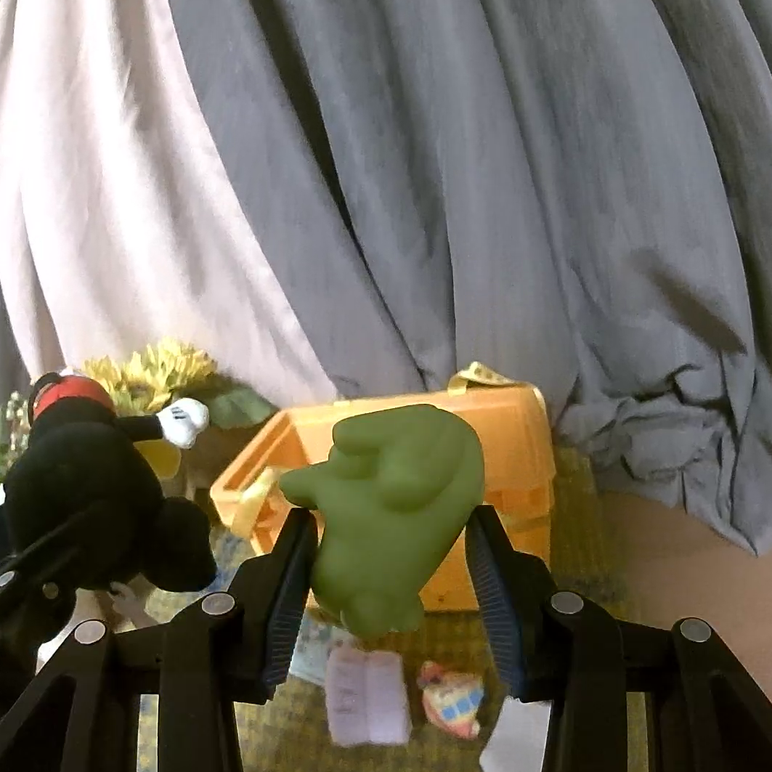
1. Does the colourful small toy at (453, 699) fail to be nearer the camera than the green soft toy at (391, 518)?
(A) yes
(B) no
A
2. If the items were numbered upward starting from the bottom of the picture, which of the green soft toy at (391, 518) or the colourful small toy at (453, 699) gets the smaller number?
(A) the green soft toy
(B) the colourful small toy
B
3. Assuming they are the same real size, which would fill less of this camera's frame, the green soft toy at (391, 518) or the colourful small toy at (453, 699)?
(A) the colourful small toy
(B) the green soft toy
A
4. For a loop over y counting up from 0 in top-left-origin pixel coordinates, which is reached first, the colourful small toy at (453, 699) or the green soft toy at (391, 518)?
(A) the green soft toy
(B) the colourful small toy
A
